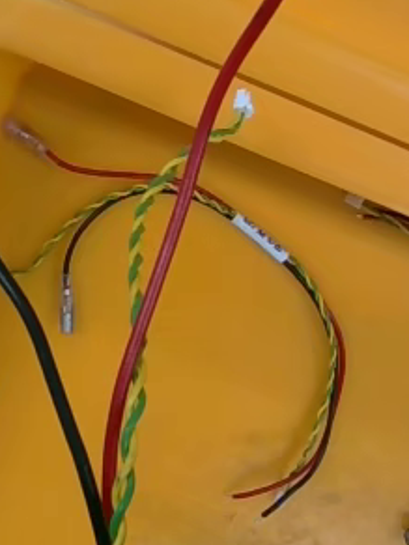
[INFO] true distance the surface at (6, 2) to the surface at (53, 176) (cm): 8
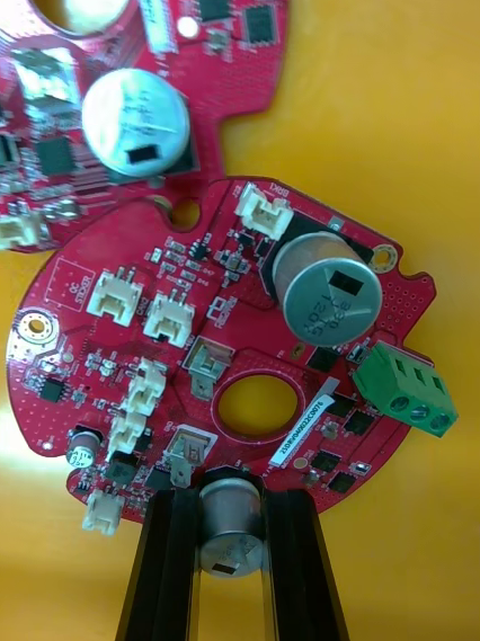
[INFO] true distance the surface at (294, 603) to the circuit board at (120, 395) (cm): 5
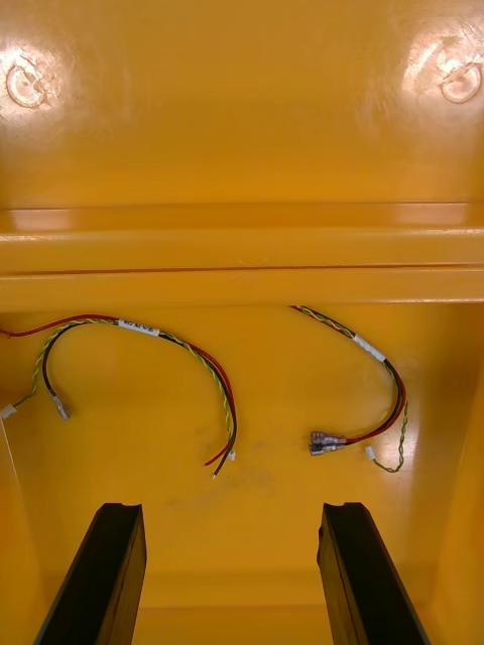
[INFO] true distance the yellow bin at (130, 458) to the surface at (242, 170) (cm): 19
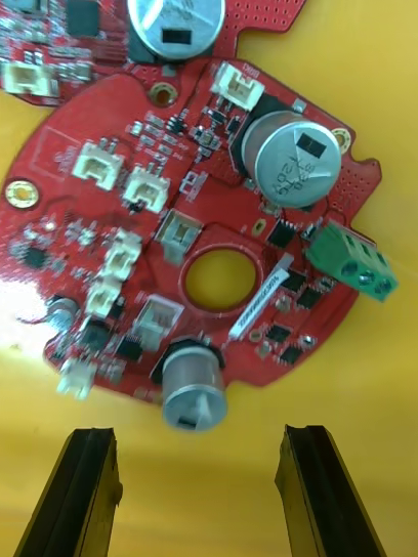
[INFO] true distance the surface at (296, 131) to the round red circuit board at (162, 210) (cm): 4
